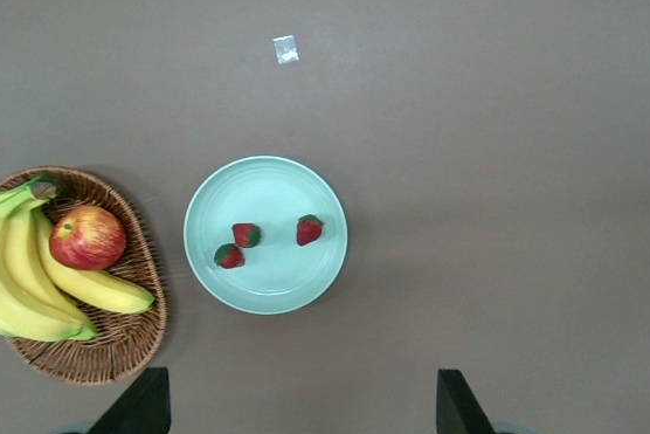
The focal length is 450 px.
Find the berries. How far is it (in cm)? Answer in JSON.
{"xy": [230, 256], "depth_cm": 54.9}
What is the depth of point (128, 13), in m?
0.525
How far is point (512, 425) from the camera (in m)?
0.631
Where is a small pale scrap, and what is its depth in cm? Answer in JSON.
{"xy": [285, 49], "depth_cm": 53.7}
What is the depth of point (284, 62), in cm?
54.0
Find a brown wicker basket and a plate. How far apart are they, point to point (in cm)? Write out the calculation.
Brown wicker basket: pixel (132, 336), depth ≈ 58.1 cm
Plate: pixel (265, 185), depth ≈ 56.1 cm
Difference across the image ≈ 26.1 cm
Depth difference = 58.1 - 56.1 = 2.0 cm
Distance = sqrt(difference across the image^2 + depth difference^2) = sqrt(26.1^2 + 2.0^2) = 26.2 cm
